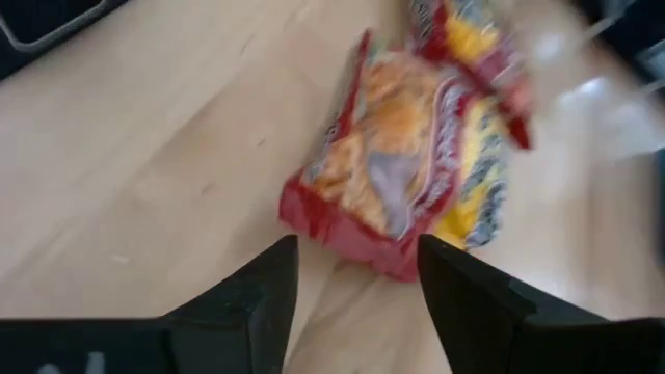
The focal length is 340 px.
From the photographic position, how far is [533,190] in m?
0.246

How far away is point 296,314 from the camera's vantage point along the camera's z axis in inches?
5.50

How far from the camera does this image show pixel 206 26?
16.6cm

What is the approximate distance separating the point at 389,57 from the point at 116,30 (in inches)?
5.02

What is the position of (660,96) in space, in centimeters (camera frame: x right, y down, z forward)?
(42.0, -11.9, 42.7)

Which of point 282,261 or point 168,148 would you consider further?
point 168,148

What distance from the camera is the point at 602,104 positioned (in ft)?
1.158

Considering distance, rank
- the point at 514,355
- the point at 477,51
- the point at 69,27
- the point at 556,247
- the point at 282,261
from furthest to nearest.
1. the point at 556,247
2. the point at 477,51
3. the point at 69,27
4. the point at 282,261
5. the point at 514,355

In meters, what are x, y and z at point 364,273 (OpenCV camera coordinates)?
(0.016, 0.040, 0.160)

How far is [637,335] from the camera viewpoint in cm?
3.9

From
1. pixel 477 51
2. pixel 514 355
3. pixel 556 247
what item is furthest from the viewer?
pixel 556 247

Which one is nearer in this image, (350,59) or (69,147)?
(69,147)

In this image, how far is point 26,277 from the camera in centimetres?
10.5

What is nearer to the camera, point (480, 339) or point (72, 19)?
point (480, 339)

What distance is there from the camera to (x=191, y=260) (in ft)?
0.422

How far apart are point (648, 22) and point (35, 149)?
22.06 inches

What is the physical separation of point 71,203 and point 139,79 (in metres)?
0.058

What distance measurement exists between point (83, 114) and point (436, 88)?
0.149m

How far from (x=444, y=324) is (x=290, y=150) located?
10.6cm

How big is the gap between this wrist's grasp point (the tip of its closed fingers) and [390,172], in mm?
37

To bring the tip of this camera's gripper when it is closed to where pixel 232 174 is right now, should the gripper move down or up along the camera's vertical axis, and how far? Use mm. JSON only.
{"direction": "up", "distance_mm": 25}

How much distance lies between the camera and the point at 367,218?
13.2 centimetres

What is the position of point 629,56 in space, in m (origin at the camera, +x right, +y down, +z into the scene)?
(0.361, -0.161, 0.405)

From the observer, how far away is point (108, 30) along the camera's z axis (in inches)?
5.63

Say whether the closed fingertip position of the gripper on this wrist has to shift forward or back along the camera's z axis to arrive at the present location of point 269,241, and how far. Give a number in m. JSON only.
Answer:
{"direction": "forward", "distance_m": 0.036}

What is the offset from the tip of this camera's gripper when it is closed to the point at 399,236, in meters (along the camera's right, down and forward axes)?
(0.018, 0.001, 0.033)

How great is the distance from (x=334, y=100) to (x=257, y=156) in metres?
0.059
